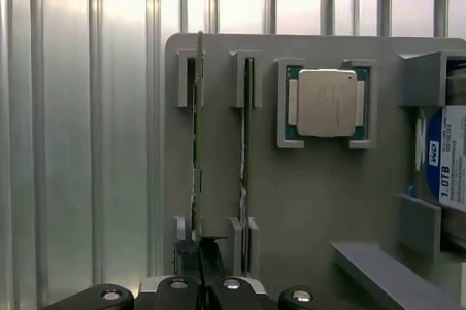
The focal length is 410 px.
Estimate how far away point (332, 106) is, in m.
0.260
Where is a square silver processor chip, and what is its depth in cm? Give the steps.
Location: (327, 91)
Opposite edges: (326, 69), (326, 136)
Span in the image = 136 − 69 = 67 px
Physical span ≈ 4.3 cm
Depth = focal length × physical span / span in the image = 410 × 4.3 / 67 = 26.3 cm
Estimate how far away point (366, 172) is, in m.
0.276
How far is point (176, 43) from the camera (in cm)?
27.3
